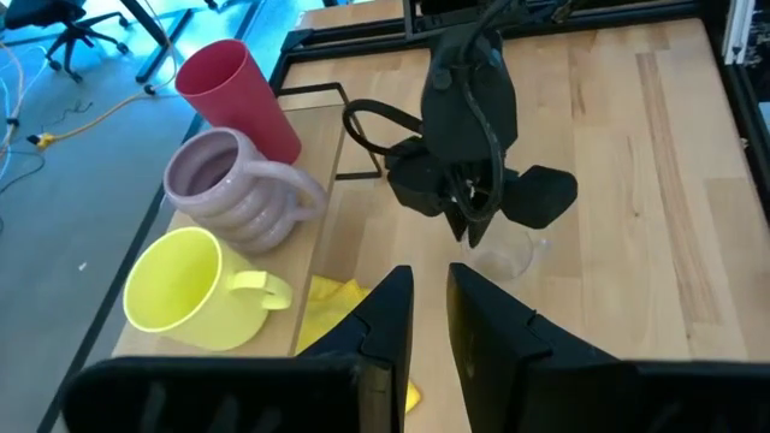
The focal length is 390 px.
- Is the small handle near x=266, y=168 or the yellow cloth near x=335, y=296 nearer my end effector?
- the small handle
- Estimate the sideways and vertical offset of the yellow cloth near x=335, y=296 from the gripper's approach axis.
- left: 8.1 cm / down: 21.1 cm
